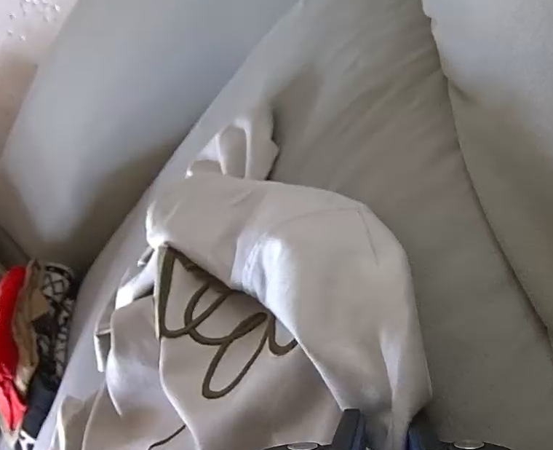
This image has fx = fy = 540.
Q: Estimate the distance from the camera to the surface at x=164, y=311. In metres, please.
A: 0.242
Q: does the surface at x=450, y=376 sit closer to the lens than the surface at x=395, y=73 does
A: yep
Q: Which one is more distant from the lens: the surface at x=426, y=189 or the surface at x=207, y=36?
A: surface at x=207, y=36
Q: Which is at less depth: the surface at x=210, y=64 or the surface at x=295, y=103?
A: surface at x=295, y=103
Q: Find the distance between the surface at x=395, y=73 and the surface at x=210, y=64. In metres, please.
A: 0.371
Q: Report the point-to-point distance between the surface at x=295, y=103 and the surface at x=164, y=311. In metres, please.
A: 0.232
